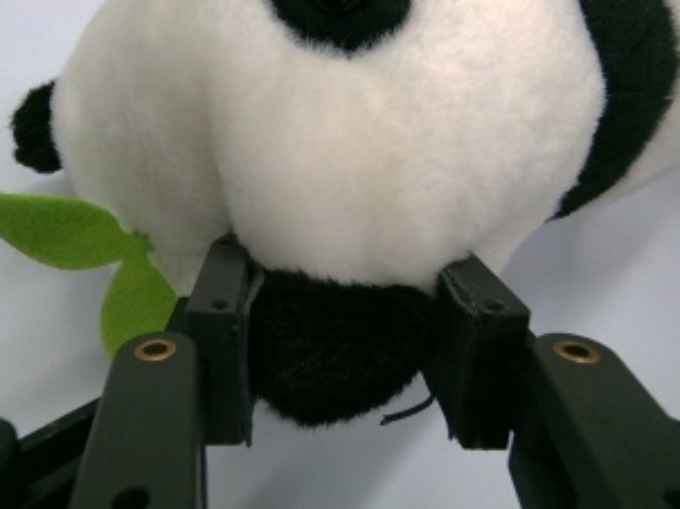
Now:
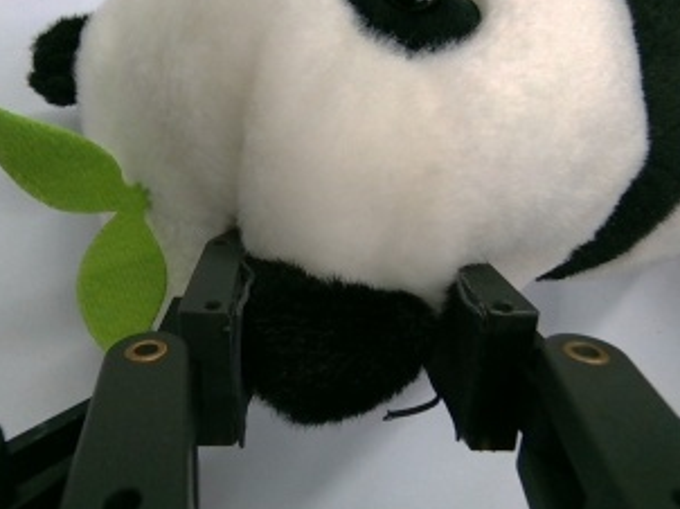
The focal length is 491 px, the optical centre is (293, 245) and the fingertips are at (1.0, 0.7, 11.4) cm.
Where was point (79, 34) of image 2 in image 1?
[49, 104]
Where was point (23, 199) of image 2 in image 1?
[36, 268]
